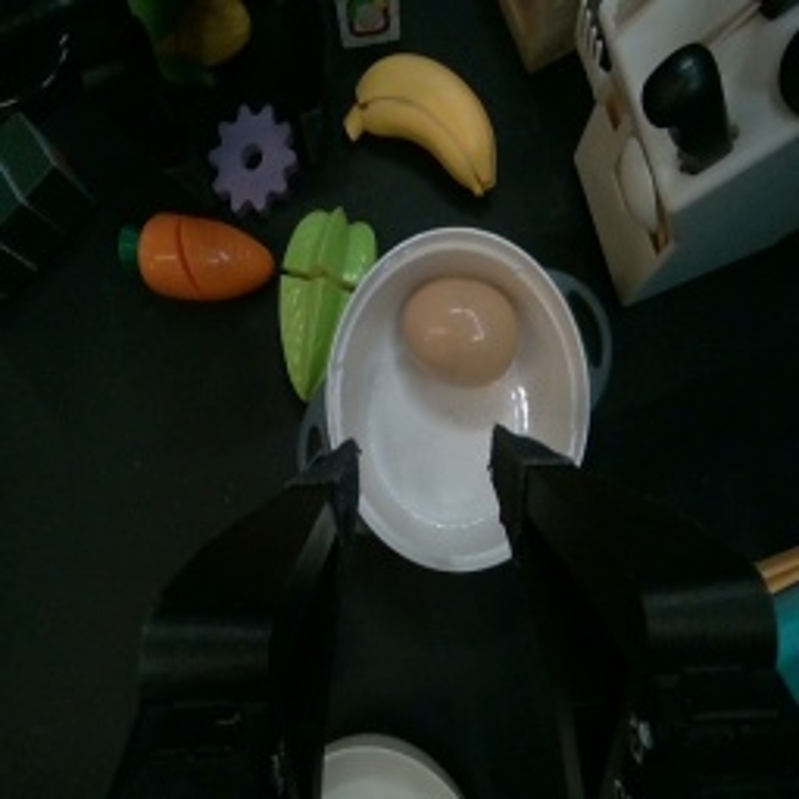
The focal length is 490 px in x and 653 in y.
- Which way in the image should the egg at pixel [463, 332] be dragged so it ends up nearer the purple gear at pixel [254, 160], left or right?
= left
- After releasing the purple gear at pixel [254, 160], which way in the camera image should the wrist move to get to the egg at pixel [463, 332], left or right?
= right
- If you slide a card upward over the picture from the bottom, which of the egg at pixel [463, 332] or the purple gear at pixel [254, 160] disappears later?
= the purple gear
- In standard image coordinates, where y grows downward, which of the purple gear at pixel [254, 160] or the egg at pixel [463, 332] has the larger y value?
= the egg
